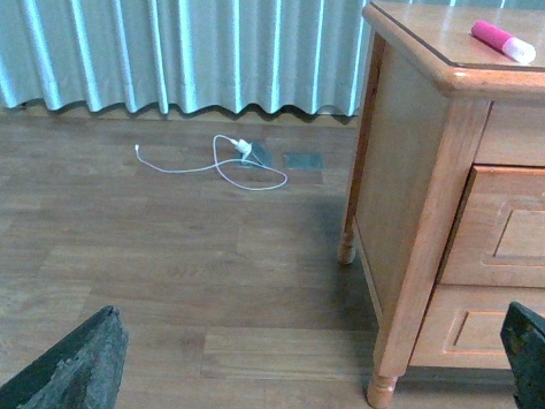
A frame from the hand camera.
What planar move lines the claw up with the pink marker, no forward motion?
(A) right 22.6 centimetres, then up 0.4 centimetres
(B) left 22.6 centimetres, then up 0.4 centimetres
(A)
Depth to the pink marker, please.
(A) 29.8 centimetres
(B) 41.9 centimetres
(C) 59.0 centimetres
(B)
